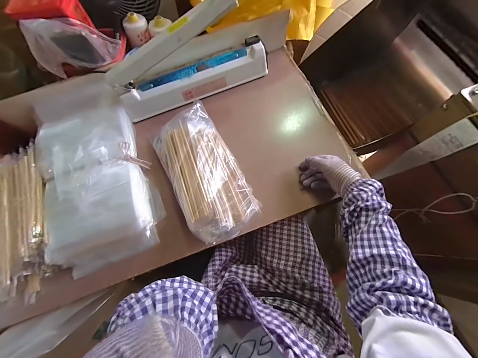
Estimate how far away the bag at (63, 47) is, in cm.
48.9
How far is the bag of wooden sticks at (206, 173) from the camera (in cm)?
47.2
